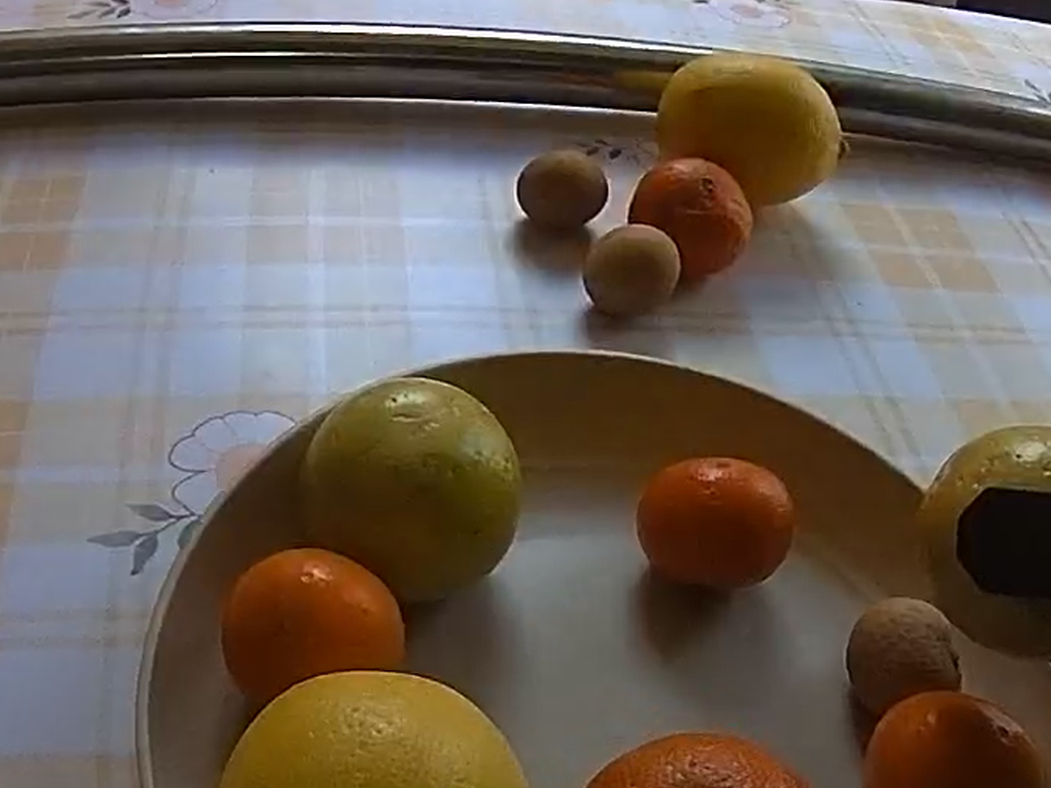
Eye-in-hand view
Input: If the image were rotated 90 degrees clockwise, would the lemon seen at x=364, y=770 be above or below the tangerine seen at x=715, y=525?
Output: Above
Input: Pushing the tangerine seen at x=715, y=525 over toward the lemon: left or right, camera view?
Output: Left
Input: If a lamp at the camera lit two equally pale objects, which would get more light, the tangerine seen at x=715, y=525 or the lemon?
Output: The lemon
Input: At a constant speed, which of the tangerine seen at x=715, y=525 or the lemon would the camera reach later if heading straight for it?
Output: The tangerine
Input: With y measured upward from the image's bottom edge, is the y of the lemon greater than the y of the tangerine seen at x=715, y=525?
Output: No
